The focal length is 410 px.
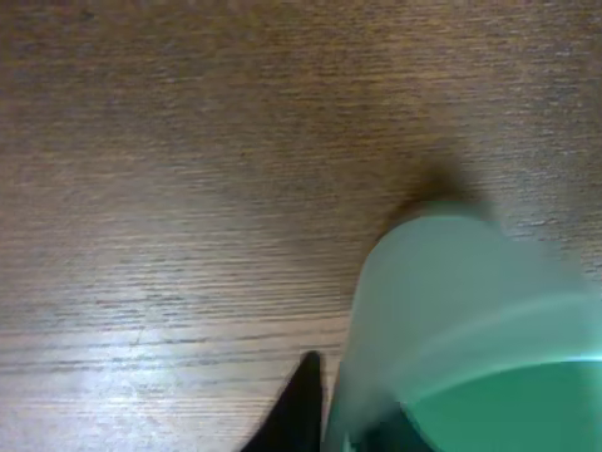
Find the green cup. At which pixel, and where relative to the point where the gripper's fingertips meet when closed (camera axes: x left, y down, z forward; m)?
(503, 328), offset (-0.060, 0.001, 0.037)

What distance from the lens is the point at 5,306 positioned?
0.171m

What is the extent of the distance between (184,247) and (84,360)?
7.2cm

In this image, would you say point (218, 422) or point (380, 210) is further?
point (218, 422)

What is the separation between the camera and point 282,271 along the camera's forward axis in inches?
5.88

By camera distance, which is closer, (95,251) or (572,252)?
(572,252)

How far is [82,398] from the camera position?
185 mm

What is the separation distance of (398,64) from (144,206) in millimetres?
97

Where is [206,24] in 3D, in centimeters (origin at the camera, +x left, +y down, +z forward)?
(2.8, -5.9, 12.2)

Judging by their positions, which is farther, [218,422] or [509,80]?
[218,422]

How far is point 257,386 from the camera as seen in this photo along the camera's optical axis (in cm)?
17.1

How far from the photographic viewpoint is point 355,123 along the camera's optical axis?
0.127m

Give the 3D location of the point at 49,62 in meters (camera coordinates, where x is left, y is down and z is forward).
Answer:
(0.077, -0.050, 0.133)

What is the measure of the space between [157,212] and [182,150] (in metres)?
0.025

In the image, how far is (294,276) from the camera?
15.0cm

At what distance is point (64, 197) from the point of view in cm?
15.0

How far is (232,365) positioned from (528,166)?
0.134 m

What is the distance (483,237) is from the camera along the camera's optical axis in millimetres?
131
